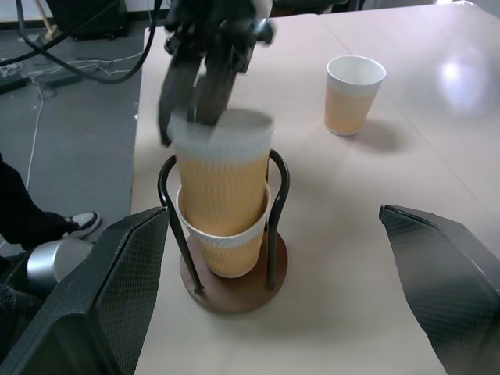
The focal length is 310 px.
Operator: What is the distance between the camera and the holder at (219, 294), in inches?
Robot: 10.7 inches.
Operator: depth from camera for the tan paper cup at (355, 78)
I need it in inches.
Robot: 15.7 inches.
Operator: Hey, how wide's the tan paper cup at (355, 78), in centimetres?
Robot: 6.2 centimetres.
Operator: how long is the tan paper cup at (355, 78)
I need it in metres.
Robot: 0.099 metres.
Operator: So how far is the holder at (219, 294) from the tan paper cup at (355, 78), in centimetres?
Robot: 31.6 centimetres.
